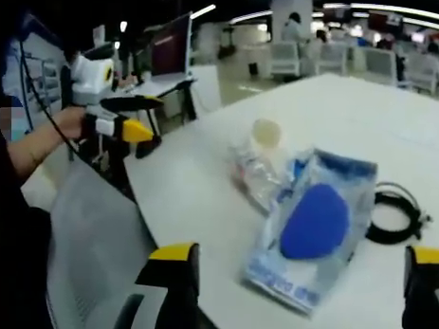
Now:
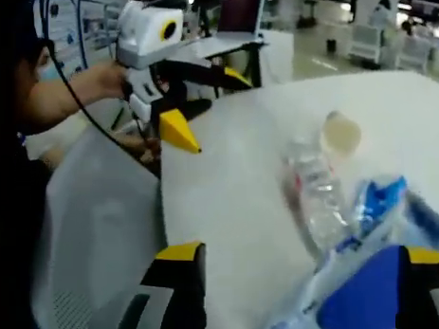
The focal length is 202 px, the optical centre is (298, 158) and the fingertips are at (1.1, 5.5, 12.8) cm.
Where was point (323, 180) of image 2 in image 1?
[257, 161]
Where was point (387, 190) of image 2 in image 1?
[307, 160]
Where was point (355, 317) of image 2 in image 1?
[308, 240]
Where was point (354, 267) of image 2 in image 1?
[293, 207]
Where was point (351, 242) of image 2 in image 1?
[286, 193]
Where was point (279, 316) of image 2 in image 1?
[251, 256]
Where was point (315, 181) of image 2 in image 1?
[251, 163]
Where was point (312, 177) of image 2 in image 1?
[249, 161]
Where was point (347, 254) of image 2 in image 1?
[285, 201]
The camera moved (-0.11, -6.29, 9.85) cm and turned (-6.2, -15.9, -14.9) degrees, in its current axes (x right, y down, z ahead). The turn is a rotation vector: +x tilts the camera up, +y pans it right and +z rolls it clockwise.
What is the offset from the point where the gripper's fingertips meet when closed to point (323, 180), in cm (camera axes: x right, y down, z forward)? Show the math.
In image 1: (257, 161)
Lens distortion: small
With the camera's turn undone = (257, 161) rotated by (6.2, 15.9, 14.9) degrees = (316, 136)
Disparity in y = 136 − 180 = -44 px
Pixels from centre = 136 − 158 = -22 px
Depth = (focal length × move down − pixels from centre × move ahead) ÷ disparity = (202 × (-6.29) − (-22) × 9.85) ÷ (-44) = (-1270.58 − (-216.7)) ÷ (-44) = -1053.88 ÷ (-44) = 24.0 cm
Right of the camera = (x − centre x) × depth ÷ focal length = (323 − 298) × 24.0 ÷ 202 = 3.0 cm
Down from the camera = (y − centre y) × depth ÷ focal length = (180 − 158) × 24.0 ÷ 202 = 2.6 cm
Offset = (right, down, depth) − fingertips = (3.0, 2.6, 24.0) − (1.1, 5.5, 12.8) = (1.9, -2.9, 11.2) cm
If I closed now, would that point be between the fingertips? no
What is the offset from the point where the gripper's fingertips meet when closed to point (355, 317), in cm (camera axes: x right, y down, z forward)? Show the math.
In image 1: (308, 240)
Lens distortion: too large to triangulate
Estimated depth ≈ 13.5 cm
Right of the camera ≈ 5.1 cm
Down from the camera ≈ 14.4 cm
Offset = (right, down, depth) − fingertips = (5.1, 14.4, 13.5) − (1.1, 5.5, 12.8) = (4.0, 8.9, 0.7) cm
If I closed now, would that point be between the fingertips? no
